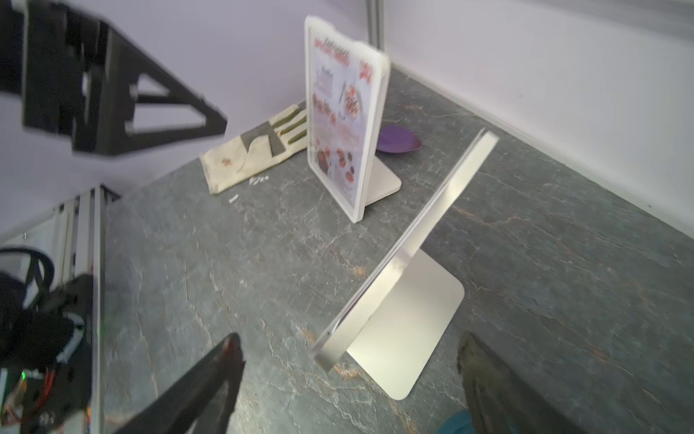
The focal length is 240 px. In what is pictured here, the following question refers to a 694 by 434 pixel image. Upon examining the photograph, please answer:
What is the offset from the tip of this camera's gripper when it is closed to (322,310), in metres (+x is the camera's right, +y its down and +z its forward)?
(-0.035, 0.070, 0.223)

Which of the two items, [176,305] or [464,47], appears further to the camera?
[464,47]

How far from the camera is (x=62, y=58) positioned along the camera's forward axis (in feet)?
0.380

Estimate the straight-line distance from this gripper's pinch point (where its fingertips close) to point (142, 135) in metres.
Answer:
0.173

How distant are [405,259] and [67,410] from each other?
0.445 meters

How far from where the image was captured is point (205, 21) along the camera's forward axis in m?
0.446

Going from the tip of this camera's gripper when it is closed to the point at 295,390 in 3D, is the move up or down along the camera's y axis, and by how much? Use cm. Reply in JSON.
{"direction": "down", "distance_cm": 13.8}

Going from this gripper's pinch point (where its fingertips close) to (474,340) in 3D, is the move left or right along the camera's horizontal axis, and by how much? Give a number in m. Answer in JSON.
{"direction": "right", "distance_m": 0.044}

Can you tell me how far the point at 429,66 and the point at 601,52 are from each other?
11.71 inches

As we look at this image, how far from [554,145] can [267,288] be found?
1.650 feet

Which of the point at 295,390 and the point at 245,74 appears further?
the point at 245,74

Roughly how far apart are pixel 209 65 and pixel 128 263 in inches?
14.56

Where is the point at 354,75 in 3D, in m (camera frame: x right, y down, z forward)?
(0.006, -0.137, 0.264)

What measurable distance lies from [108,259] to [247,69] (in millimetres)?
423

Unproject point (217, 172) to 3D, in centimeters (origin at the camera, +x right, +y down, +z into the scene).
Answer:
(-26.2, -7.2, 48.4)

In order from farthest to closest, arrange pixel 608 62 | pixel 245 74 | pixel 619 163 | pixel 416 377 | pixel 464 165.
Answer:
pixel 245 74 > pixel 619 163 > pixel 608 62 > pixel 416 377 > pixel 464 165

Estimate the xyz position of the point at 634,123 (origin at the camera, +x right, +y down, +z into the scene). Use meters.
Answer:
(0.373, -0.106, 0.316)

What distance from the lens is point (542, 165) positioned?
0.399 meters

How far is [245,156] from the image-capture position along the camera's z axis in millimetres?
500

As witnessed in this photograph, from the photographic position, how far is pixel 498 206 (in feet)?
1.204

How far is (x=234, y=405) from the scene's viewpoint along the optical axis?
8.9 centimetres

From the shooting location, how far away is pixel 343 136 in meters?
0.323

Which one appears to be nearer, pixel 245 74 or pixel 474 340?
pixel 474 340

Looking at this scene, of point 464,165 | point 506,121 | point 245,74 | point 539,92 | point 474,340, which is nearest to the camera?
point 474,340

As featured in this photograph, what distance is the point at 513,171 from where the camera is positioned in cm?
40.0

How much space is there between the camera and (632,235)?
0.319 metres

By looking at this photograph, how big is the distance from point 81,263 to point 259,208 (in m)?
0.304
